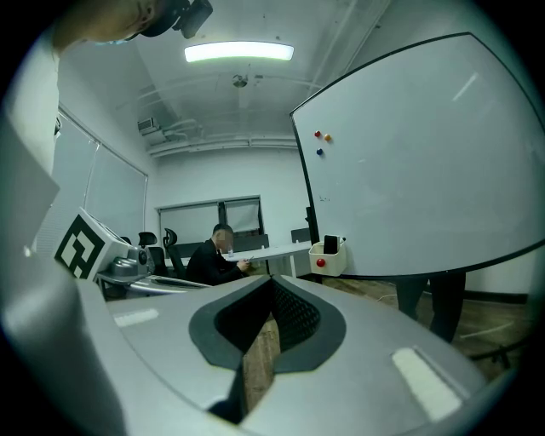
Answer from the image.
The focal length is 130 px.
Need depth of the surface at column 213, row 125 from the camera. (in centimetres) approx. 218.4 cm
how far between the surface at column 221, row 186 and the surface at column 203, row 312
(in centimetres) approx. 257.1 cm
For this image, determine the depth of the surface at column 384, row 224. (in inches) approx. 14.1 in
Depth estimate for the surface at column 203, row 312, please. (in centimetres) approx. 4.7 cm
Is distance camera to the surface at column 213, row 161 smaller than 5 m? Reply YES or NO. YES
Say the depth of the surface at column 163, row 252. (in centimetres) approx. 140.9 cm
